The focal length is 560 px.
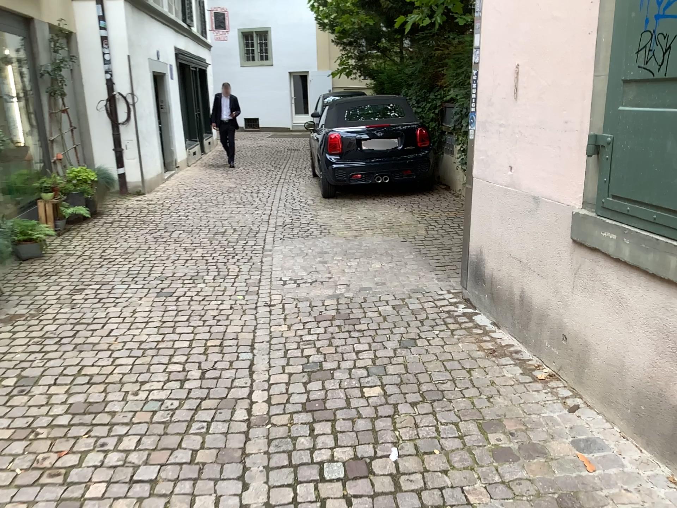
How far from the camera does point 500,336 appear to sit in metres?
3.41

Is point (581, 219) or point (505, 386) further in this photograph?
point (505, 386)

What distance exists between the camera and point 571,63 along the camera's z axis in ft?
8.56

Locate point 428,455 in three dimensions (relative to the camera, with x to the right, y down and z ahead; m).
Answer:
(0.40, 0.84, 2.35)

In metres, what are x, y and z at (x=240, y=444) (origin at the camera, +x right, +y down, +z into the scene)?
(-0.40, 0.83, 2.47)

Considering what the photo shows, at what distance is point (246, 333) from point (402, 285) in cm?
139

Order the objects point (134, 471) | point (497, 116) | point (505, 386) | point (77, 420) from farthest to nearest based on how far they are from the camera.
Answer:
1. point (497, 116)
2. point (505, 386)
3. point (77, 420)
4. point (134, 471)

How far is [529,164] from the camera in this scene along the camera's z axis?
307 cm

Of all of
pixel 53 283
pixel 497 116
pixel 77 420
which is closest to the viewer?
pixel 77 420

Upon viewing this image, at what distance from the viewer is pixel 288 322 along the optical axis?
12.4 ft

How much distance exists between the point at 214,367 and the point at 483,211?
76.3 inches

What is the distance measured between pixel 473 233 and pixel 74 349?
267 centimetres

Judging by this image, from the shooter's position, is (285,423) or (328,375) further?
(328,375)

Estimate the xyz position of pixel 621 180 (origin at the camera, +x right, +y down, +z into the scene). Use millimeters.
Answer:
(1182, -304, 2305)

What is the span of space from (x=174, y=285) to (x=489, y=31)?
297 centimetres

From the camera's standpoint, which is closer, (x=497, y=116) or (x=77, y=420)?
(x=77, y=420)

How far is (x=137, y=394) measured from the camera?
2893 millimetres

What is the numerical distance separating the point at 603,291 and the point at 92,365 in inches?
106

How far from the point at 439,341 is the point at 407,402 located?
732mm

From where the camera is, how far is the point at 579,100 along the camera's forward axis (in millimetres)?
2574

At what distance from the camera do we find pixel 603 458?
2.29 m

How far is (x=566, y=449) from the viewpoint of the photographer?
2.32 meters

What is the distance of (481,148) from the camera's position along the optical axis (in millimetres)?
3611
